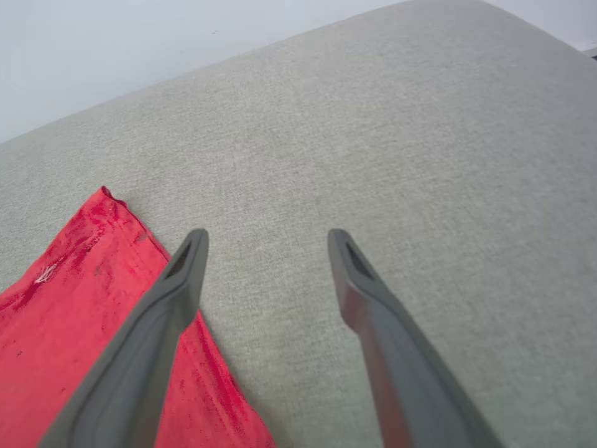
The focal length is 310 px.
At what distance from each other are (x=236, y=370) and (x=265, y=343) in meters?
0.021

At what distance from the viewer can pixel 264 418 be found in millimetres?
150

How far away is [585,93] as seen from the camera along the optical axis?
0.234m

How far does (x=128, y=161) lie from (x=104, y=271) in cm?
12.1

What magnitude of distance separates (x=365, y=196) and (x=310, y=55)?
0.699 feet

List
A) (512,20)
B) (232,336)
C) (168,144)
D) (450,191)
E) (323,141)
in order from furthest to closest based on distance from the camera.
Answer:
(512,20)
(168,144)
(323,141)
(450,191)
(232,336)

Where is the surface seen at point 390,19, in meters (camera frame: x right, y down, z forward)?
(0.106, -0.237, 0.357)

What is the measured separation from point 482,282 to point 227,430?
149 millimetres

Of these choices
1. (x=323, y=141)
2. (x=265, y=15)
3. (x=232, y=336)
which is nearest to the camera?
(x=232, y=336)

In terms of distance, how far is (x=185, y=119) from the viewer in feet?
0.980

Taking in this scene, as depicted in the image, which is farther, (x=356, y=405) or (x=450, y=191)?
(x=450, y=191)

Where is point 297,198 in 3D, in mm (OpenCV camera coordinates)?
(-1, -18, 213)

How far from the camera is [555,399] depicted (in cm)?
14.0

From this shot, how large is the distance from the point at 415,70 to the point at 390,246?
0.184 meters

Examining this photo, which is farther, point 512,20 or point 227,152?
point 512,20

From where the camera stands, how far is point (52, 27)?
0.446 meters

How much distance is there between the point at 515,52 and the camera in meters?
0.278

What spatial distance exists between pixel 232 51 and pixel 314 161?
0.434 metres

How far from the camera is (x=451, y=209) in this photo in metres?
0.193

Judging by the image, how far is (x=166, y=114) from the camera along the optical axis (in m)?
0.314

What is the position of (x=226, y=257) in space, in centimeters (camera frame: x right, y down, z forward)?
(-4.7, 2.2, 19.5)

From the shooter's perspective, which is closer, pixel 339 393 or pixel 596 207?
pixel 339 393

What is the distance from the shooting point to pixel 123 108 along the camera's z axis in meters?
0.357
